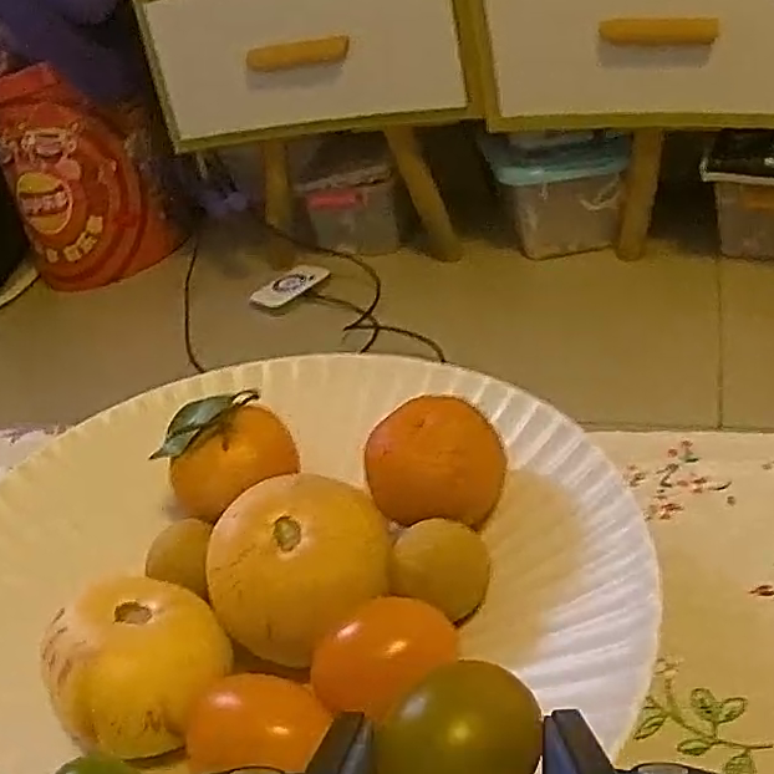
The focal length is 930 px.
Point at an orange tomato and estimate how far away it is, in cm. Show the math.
Position in the image: (391, 642)
Edges: (321, 702), (437, 608)
Apparent size = √((437 − 321)² + (702 − 608)²) = 149 px
Real size ≈ 3.4 cm
Distance = focal length × real size ÷ apparent size = 930 × 3.4 ÷ 149 = 21.2 cm
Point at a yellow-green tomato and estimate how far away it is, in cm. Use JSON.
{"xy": [461, 743], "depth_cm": 14.5}
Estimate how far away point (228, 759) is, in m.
0.198
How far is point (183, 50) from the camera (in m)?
0.937
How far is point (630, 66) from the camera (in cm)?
86.5
